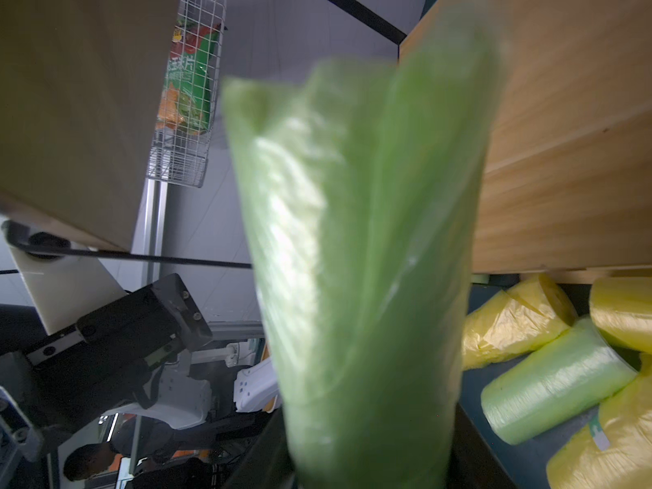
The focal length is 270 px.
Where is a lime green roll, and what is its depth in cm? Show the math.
Position in the image: (575, 372)
Endpoints: (493, 430), (609, 347)
Size in the image = √((609 - 493)² + (430 - 347)²) = 143 px
Real size ≈ 12.5 cm
Distance from the camera = focal length · real size / size in the image = 270 · 12.5 / 143 = 23.6 cm
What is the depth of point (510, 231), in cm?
14.1
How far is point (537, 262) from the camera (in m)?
0.129
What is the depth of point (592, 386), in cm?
21.0
